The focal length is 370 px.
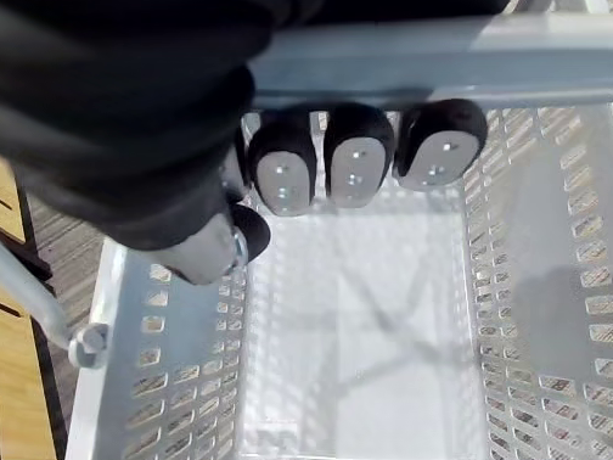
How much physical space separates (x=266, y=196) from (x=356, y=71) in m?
0.04

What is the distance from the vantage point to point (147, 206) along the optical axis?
60 millimetres

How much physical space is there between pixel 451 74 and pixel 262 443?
30.8cm

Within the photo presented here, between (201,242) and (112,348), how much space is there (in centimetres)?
9.9

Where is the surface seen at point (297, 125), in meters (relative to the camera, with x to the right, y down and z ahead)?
(-0.002, -0.025, 0.088)

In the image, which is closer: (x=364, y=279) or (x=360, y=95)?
(x=360, y=95)

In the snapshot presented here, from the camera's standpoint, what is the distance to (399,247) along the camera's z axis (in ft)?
1.11

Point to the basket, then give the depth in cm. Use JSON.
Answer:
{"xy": [151, 387], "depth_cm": 18.0}

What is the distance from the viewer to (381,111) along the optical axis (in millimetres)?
89

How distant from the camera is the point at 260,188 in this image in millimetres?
99

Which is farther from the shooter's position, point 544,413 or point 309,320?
point 309,320

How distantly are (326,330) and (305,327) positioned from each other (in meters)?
0.02

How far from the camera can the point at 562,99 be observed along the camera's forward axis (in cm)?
8.9

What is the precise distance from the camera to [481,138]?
8.9 cm

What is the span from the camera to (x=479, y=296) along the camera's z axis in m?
0.32

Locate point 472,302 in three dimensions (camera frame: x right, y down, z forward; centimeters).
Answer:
(14.2, 6.2, 32.6)

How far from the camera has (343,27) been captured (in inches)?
3.07

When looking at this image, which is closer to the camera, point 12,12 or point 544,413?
point 12,12
